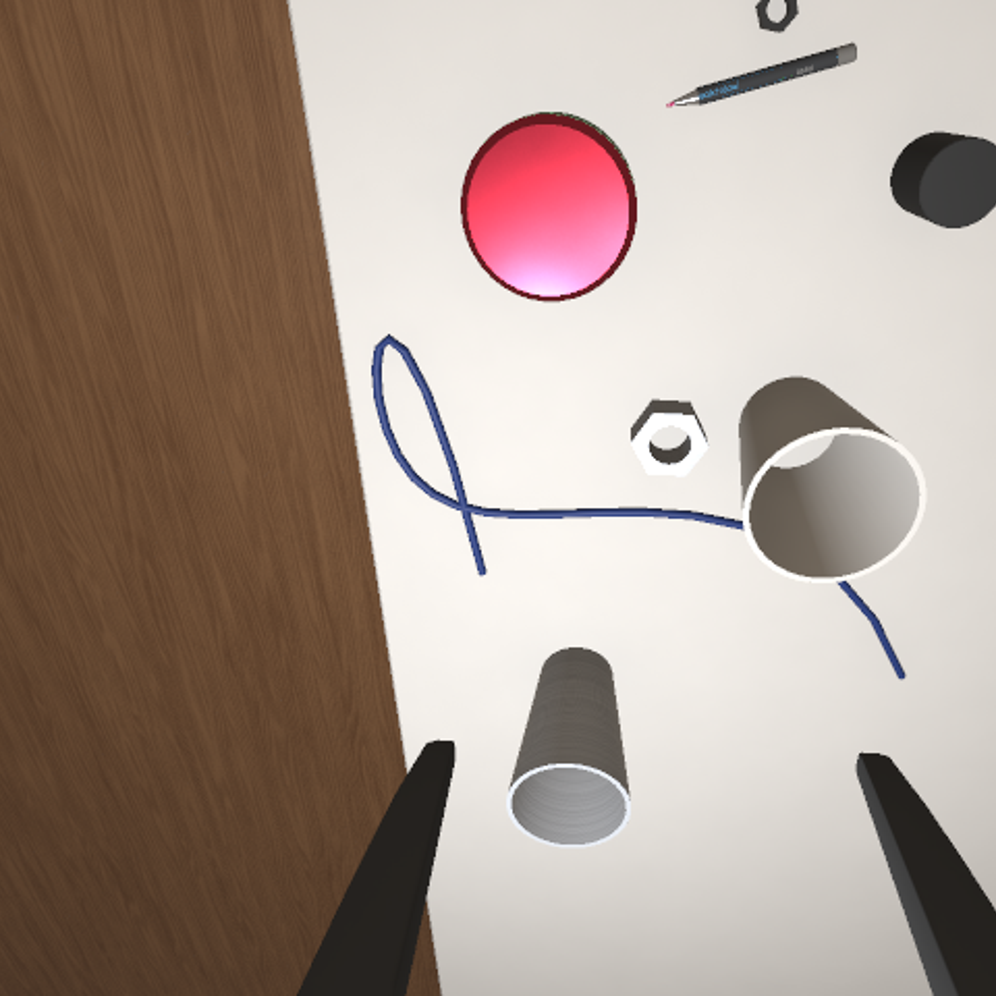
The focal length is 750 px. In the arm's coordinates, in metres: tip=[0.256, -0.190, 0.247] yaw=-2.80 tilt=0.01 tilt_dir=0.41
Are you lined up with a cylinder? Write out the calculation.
Cylinder: at (949, 179)
Where the gripper would land: (626, 279)
Error right in the image: about 0.141 m
Error up in the image: about 0.056 m
Image right, in the arm's axes = (cos(yaw), sin(yaw)) = (cos(-2.80), sin(-2.80)) = (-0.942, -0.335)
Image up, in the arm's axes = (-sin(yaw), cos(yaw)) = (0.335, -0.942)
Move = error right * image right + error up * image up = 0.141 * (-0.942, -0.335) + 0.056 * (0.335, -0.942) = (-0.114, -0.100) m
Target = tip + move = (0.256, -0.190) + (-0.114, -0.100) = (0.142, -0.290) m
Distance to move = sqrt((-0.114)^2 + (-0.100)^2) = 0.152 m
Lined up (within 0.02 m)? 0.152 >= 0.02, so no
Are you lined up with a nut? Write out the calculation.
Nut: at (677, 455)
Where the gripper would land: (626, 279)
Error right in the image: about 0.034 m
Error up in the image: about -0.099 m
Image right, in the arm's axes = (cos(yaw), sin(yaw)) = (cos(-2.80), sin(-2.80)) = (-0.942, -0.335)
Image up, in the arm's axes = (-sin(yaw), cos(yaw)) = (0.335, -0.942)
Move = error right * image right + error up * image up = 0.034 * (-0.942, -0.335) + (-0.099) * (0.335, -0.942) = (-0.065, 0.082) m
Target = tip + move = (0.256, -0.190) + (-0.065, 0.082) = (0.191, -0.108) m
Distance to move = sqrt((-0.065)^2 + 0.082^2) = 0.105 m
Lined up (within 0.02 m)? 0.105 >= 0.02, so no
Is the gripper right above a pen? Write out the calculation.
Pen: at (768, 75)
Where the gripper would land: (626, 279)
Error right in the image: about 0.062 m
Error up in the image: about 0.096 m
Image right, in the arm's axes = (cos(yaw), sin(yaw)) = (cos(-2.80), sin(-2.80)) = (-0.942, -0.335)
Image up, in the arm's axes = (-sin(yaw), cos(yaw)) = (0.335, -0.942)
Move = error right * image right + error up * image up = 0.062 * (-0.942, -0.335) + 0.096 * (0.335, -0.942) = (-0.026, -0.111) m
Target = tip + move = (0.256, -0.190) + (-0.026, -0.111) = (0.230, -0.301) m
Distance to move = sqrt((-0.026)^2 + (-0.111)^2) = 0.114 m
Lined up (within 0.02 m)? 0.114 >= 0.02, so no
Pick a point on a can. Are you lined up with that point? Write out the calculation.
Can: at (548, 206)
Where the gripper would land: (626, 279)
Error right in the image: about -0.038 m
Error up in the image: about 0.041 m
Image right, in the arm's axes = (cos(yaw), sin(yaw)) = (cos(-2.80), sin(-2.80)) = (-0.942, -0.335)
Image up, in the arm's axes = (-sin(yaw), cos(yaw)) = (0.335, -0.942)
Move = error right * image right + error up * image up = -0.038 * (-0.942, -0.335) + 0.041 * (0.335, -0.942) = (0.050, -0.026) m
Target = tip + move = (0.256, -0.190) + (0.050, -0.026) = (0.306, -0.216) m
Distance to move = sqrt(0.050^2 + (-0.026)^2) = 0.056 m
Lined up (within 0.02 m)? 0.056 >= 0.02, so no
